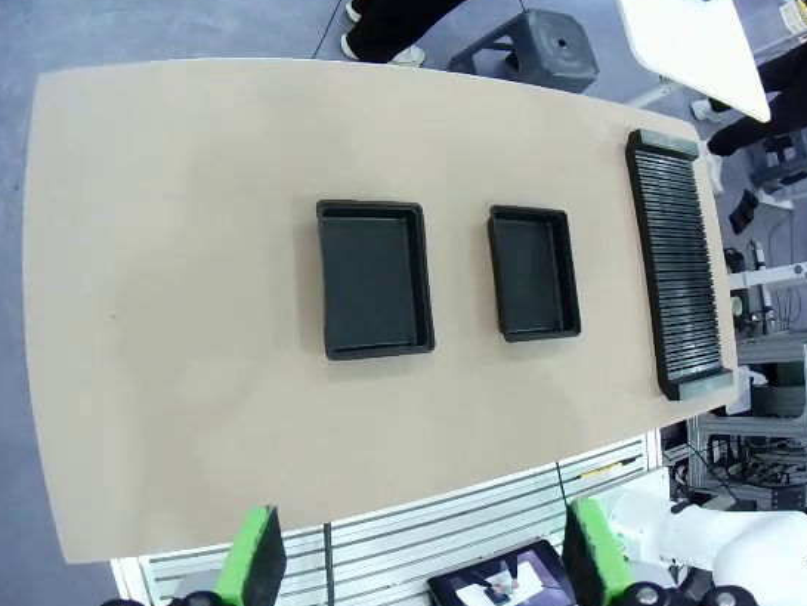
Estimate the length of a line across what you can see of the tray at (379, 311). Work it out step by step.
True size ≈ 12.8 cm
Opposite edges: (324, 281), (425, 275)
Apparent size = sqrt((425 - 324)^2 + (281 - 275)^2) = 101 px
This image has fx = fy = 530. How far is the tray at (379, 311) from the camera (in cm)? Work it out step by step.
Distance = focal length * true size / apparent size = 530 * 12.8 / 101 = 67.2 cm
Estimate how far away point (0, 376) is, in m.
1.100
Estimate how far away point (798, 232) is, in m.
2.906
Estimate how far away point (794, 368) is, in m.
1.884
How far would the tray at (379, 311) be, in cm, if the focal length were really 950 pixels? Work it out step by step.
Distance = focal length * true size / apparent size = 950 * 12.8 / 101 = 120.4 cm
